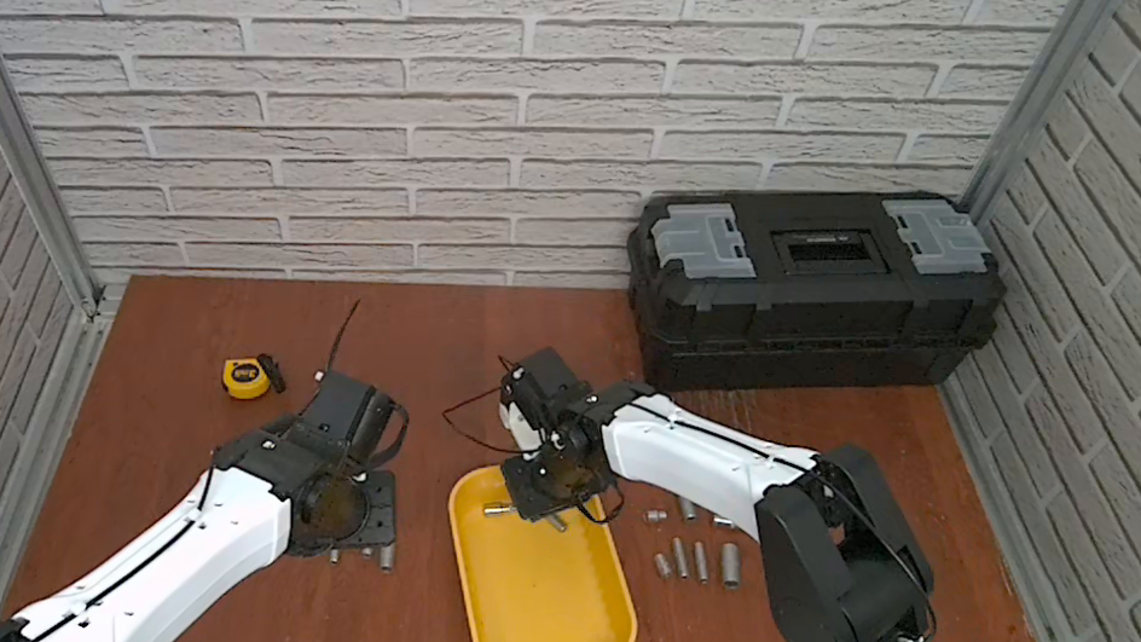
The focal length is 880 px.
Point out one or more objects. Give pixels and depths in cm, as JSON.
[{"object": "black plastic toolbox", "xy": [728, 289], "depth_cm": 100.7}]
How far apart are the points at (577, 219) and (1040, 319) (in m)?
0.561
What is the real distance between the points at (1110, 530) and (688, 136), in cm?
62.7
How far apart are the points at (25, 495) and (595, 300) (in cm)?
78.3
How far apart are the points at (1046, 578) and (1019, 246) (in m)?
0.397
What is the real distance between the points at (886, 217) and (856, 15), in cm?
25.1
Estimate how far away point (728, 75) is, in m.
1.013
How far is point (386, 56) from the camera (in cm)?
99.3
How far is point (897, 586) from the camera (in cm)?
57.7
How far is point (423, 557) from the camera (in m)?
0.978
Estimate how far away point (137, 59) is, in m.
1.000
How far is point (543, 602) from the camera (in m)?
0.927
